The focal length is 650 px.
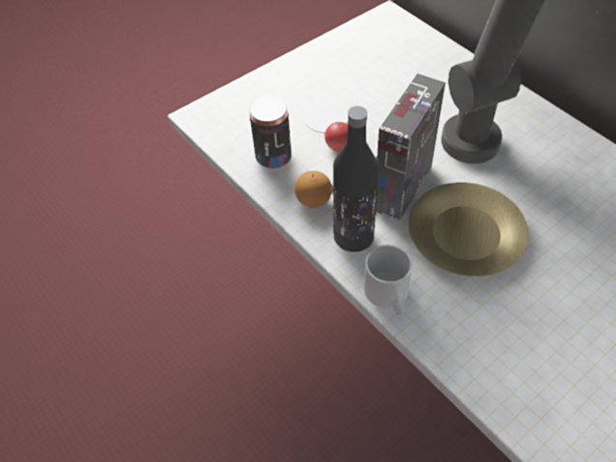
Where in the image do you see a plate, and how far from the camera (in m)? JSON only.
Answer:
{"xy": [468, 229], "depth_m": 1.189}

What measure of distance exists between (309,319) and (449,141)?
2.503 ft

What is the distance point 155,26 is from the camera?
272.6 cm

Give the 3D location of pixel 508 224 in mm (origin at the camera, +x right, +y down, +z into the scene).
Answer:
(371, -12, 1184)

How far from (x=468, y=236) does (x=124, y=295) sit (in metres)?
1.127

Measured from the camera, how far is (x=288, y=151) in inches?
50.59

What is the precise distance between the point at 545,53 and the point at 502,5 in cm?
41.7

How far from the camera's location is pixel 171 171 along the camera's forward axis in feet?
7.283

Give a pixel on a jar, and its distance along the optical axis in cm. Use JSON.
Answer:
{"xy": [270, 132], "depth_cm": 122.1}

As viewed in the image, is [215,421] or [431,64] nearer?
[431,64]

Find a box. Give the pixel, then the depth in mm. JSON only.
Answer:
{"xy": [408, 144], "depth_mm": 1052}

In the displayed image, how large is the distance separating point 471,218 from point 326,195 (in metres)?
0.274

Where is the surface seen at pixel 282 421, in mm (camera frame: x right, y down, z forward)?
(-65, 487, 1672)

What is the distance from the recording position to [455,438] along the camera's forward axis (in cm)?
162.3

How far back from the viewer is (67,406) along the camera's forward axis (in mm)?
1723

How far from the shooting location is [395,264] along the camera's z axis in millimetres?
1117

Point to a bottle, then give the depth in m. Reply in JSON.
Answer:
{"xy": [355, 187], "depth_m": 1.032}

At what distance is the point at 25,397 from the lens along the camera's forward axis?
174.3 cm

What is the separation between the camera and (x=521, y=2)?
0.980 metres

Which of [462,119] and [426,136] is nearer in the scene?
[426,136]
